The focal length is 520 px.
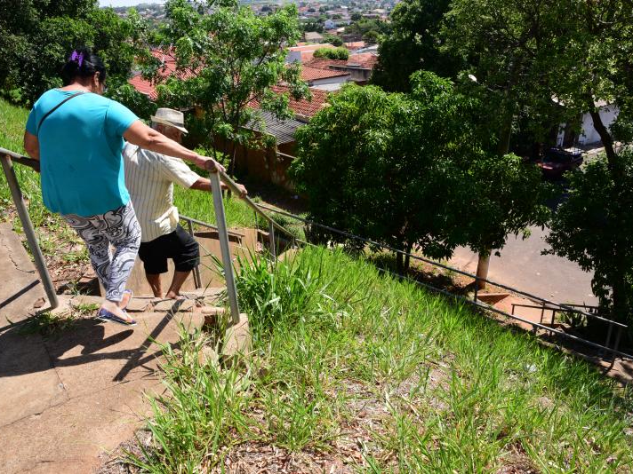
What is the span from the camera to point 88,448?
2.35m

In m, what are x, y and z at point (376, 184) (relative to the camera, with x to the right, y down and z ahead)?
(1.23, -1.08, 10.71)

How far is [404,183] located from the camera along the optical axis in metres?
10.9

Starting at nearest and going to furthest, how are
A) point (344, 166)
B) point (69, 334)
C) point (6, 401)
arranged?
point (6, 401)
point (69, 334)
point (344, 166)

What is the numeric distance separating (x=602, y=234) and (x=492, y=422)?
26.8 feet

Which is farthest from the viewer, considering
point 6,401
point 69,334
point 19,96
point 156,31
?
point 19,96

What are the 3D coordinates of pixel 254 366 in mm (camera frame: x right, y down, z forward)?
(-336, 703, 2849)

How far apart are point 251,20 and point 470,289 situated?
8.97 meters

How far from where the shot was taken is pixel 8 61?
1937 centimetres

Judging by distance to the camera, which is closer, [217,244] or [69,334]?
[69,334]

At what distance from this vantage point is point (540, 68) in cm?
1105

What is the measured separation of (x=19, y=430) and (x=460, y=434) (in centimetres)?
212

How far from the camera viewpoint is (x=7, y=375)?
284cm

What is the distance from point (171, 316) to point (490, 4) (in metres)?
11.3

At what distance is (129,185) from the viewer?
358 cm

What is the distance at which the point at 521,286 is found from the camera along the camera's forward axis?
14.1 meters

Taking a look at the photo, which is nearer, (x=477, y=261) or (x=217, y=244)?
(x=217, y=244)

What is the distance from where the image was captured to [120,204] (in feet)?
9.80

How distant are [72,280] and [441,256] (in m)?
7.88

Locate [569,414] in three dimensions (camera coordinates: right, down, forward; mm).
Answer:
(1510, 1059, 3119)

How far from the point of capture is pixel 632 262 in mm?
9377

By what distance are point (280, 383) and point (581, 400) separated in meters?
2.23

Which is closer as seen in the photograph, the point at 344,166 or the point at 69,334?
the point at 69,334
